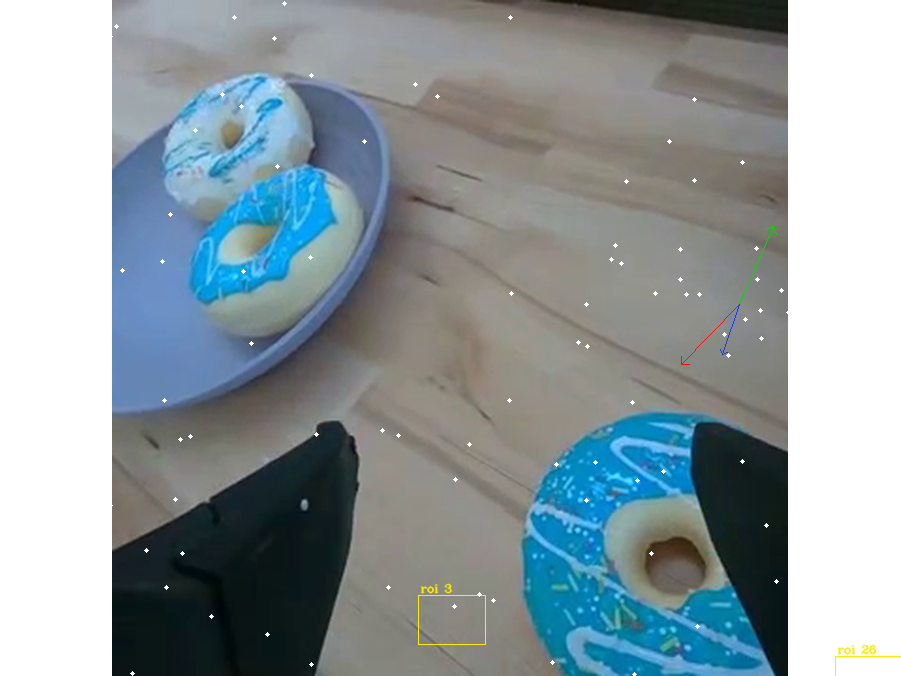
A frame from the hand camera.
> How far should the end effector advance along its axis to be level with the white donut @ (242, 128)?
22.7 cm
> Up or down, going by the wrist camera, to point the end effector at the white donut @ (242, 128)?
up
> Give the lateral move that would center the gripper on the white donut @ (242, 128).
left 12.4 cm
